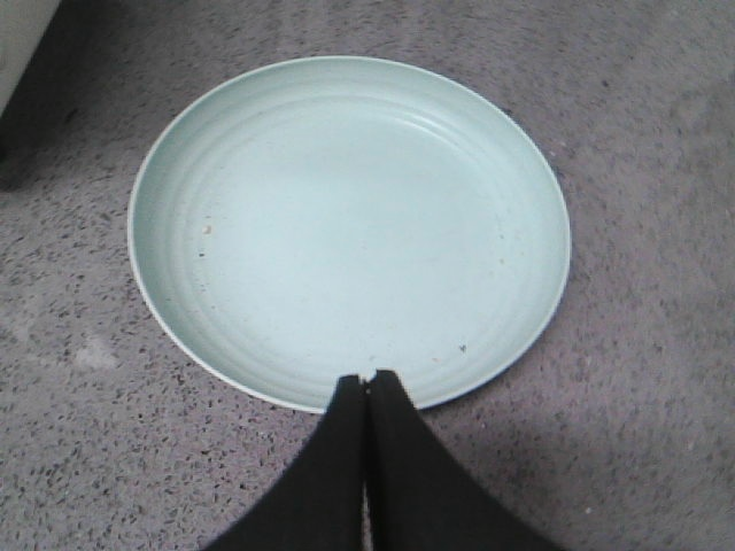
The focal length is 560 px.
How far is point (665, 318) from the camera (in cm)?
27.6
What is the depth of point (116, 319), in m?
0.250
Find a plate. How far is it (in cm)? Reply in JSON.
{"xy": [346, 230], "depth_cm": 28.2}
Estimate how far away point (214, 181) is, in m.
0.286
